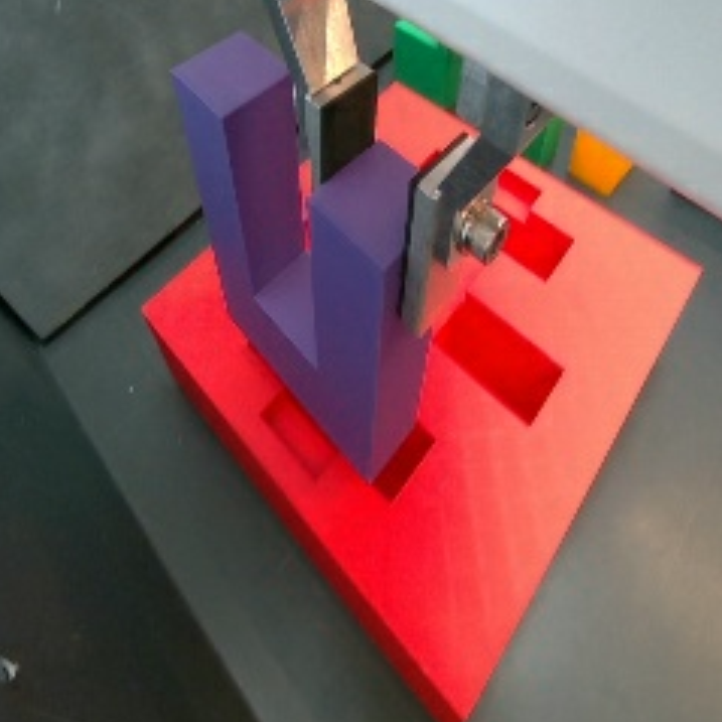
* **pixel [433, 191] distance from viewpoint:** 111mm.
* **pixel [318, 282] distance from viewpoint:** 154mm.
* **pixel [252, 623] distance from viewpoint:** 244mm.
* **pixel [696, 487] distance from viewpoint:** 269mm.
